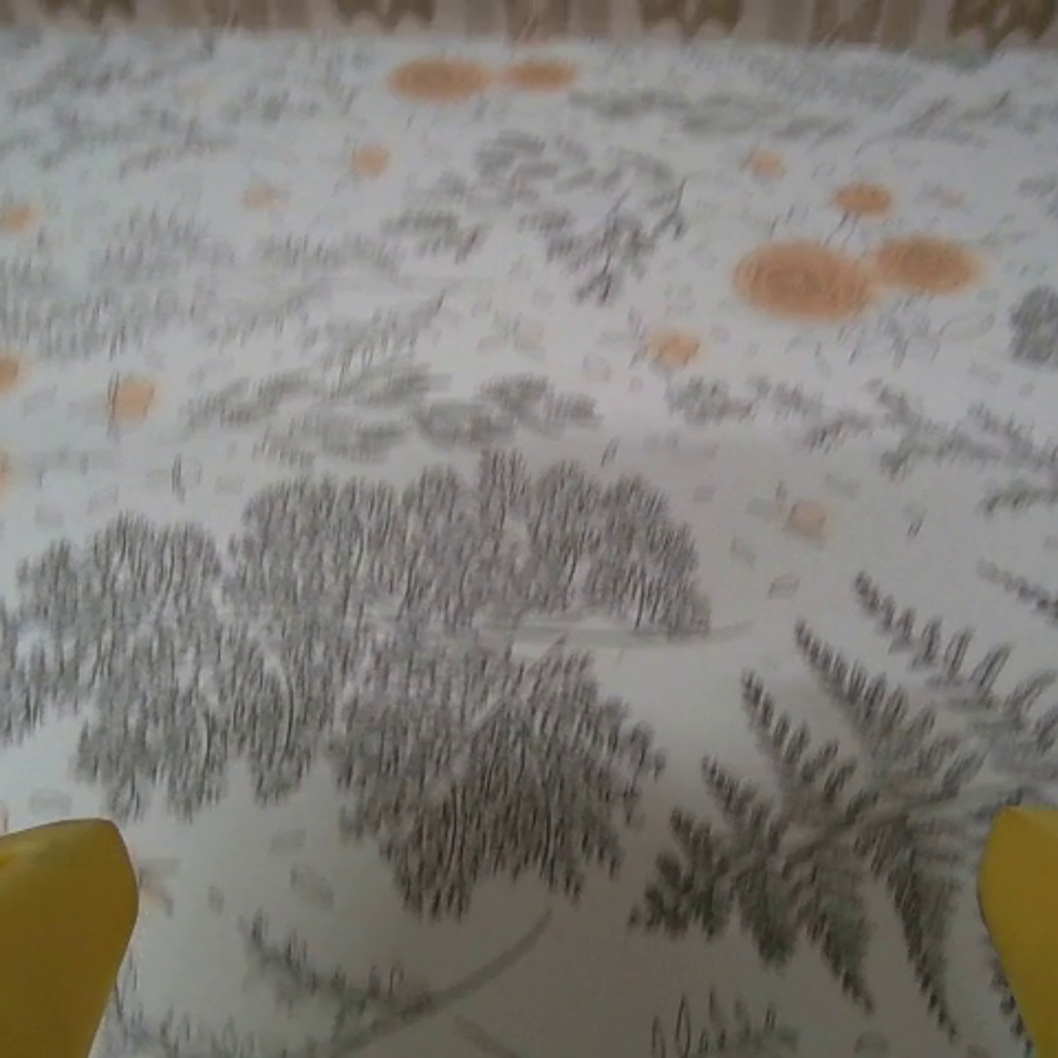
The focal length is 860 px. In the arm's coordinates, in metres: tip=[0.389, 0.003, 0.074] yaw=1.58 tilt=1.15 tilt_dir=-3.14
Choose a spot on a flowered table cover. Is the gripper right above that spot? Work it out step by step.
Flowered table cover: pixel (558, 505)
Where the gripper would land: (556, 991)
Error right in the picture ≈ 0.003 m
Error up in the picture ≈ 0.103 m
Picture right, in the arm's axes = (cos(yaw), sin(yaw)) = (cos(1.58), sin(1.58)) = (-0.009, 1.000)
Picture up, in the arm's axes = (-sin(yaw), cos(yaw)) = (-1.000, -0.009)
Move = error right × picture right + error up × picture up = 0.003 × (-0.009, 1.000) + 0.103 × (-1.000, -0.009) = (-0.103, 0.002) m
New position = tip + move = (0.389, 0.003) + (-0.103, 0.002) = (0.286, 0.005) m
Distance to move = √((-0.103)² + 0.002²) = 0.103 m
Lined up (within 0.02 m)? 0.103 ≥ 0.02, so no
